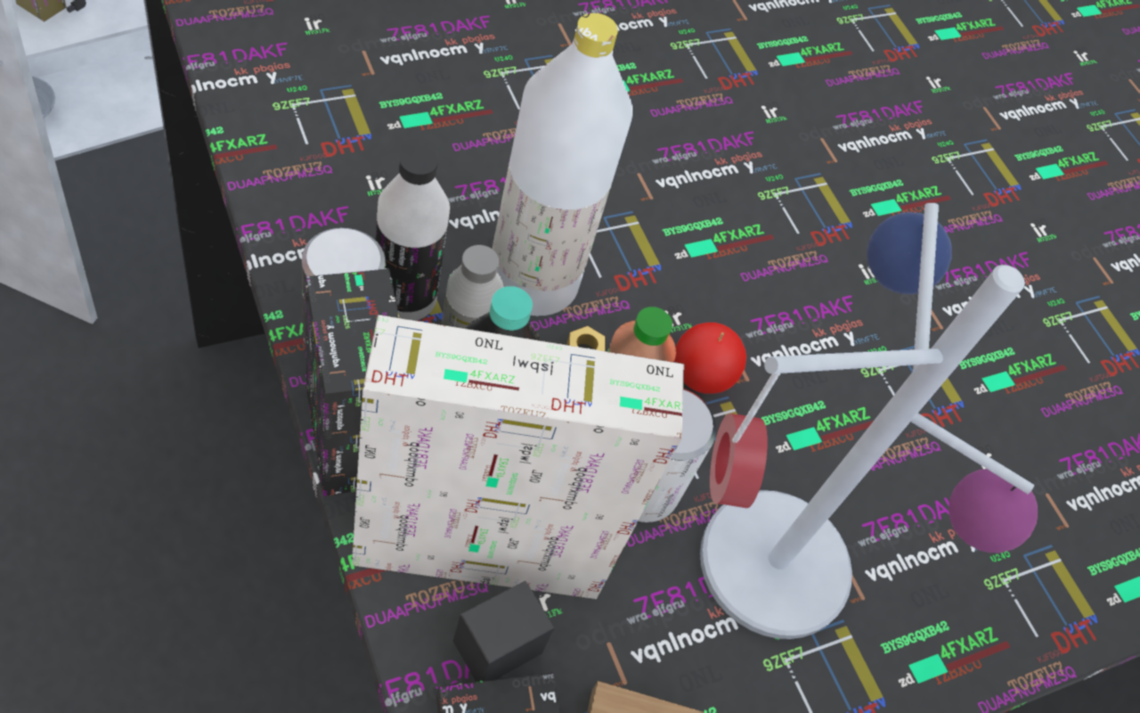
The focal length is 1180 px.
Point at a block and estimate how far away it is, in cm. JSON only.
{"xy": [502, 633], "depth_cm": 86.7}
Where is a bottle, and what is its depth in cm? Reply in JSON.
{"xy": [562, 168], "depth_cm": 93.2}
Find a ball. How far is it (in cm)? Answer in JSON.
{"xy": [905, 252], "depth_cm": 79.3}
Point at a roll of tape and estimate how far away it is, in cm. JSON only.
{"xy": [741, 464], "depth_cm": 68.1}
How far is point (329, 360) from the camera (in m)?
0.844
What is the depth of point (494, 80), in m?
1.256
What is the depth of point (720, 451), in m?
0.724
